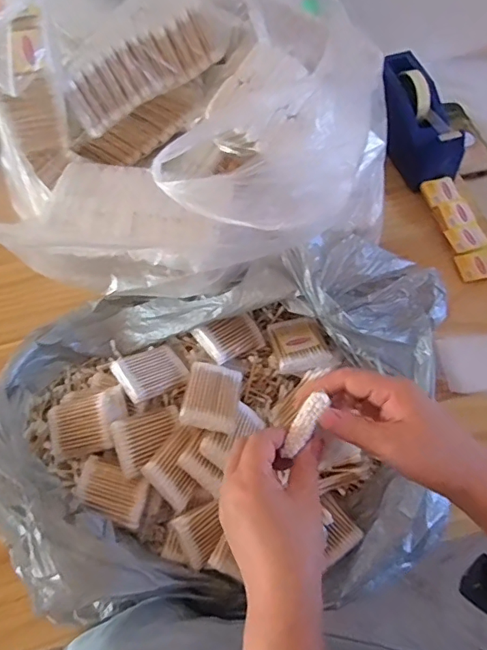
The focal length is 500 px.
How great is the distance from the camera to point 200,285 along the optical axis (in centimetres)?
54.6

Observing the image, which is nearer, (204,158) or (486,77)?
(204,158)

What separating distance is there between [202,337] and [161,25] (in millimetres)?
369

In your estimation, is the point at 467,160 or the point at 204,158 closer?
the point at 204,158

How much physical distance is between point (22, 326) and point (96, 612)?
1.206ft

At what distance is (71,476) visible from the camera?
21.60 inches

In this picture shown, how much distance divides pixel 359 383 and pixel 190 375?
8.39 inches

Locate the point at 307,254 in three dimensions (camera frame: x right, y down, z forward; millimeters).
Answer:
(65, -72, 508)

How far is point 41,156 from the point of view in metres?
0.67

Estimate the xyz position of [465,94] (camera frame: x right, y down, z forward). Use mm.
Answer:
(413, -429, 922)

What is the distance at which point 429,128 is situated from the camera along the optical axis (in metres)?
0.73

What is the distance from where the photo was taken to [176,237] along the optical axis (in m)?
0.51

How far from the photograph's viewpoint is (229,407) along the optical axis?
52.6 cm

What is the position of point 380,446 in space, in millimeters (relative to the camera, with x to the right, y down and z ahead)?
(100, 88, 377)

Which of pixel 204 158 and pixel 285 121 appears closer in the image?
pixel 285 121

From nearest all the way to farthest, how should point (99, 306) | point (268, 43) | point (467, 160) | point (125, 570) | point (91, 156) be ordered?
point (125, 570) → point (268, 43) → point (99, 306) → point (91, 156) → point (467, 160)

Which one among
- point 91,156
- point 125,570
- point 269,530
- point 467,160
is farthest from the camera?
point 467,160

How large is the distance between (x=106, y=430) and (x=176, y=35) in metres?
0.47

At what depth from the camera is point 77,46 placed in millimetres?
664

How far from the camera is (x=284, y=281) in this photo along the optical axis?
52.8 cm

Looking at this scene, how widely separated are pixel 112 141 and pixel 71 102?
4.10 inches

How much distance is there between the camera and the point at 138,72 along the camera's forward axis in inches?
23.23

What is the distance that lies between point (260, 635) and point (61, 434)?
0.32m
